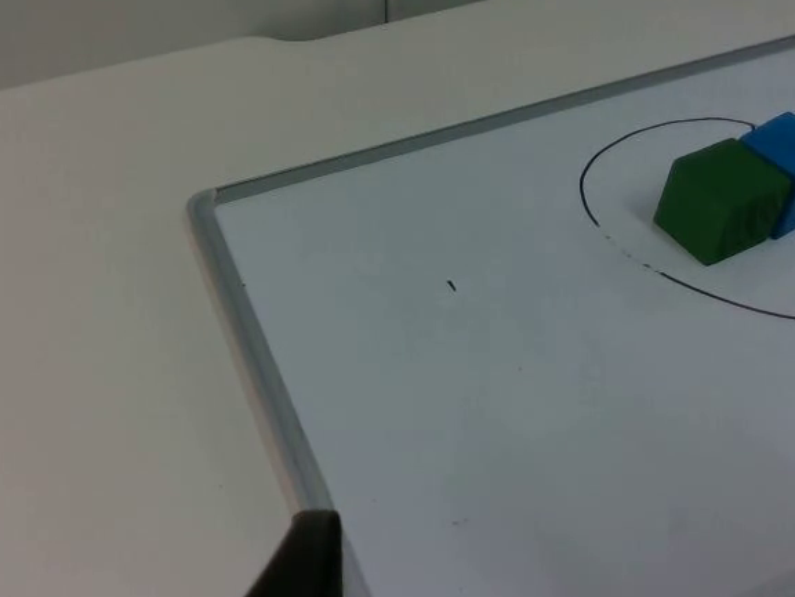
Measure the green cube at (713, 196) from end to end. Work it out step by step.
Actual size ≈ 7.5 cm
Endpoints: (672, 167), (768, 235)
Apparent size = sqrt((768 - 672)^2 + (235 - 167)^2) = 118 px
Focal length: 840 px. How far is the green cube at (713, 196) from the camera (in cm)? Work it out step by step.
Distance from the camera = focal length * actual size / apparent size = 840 * 7.5 / 118 = 53.4 cm
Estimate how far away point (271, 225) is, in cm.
56.8
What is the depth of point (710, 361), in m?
0.485
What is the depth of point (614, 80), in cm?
68.5
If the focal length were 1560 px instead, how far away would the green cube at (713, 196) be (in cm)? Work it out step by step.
Distance from the camera = focal length * actual size / apparent size = 1560 * 7.5 / 118 = 99.2 cm
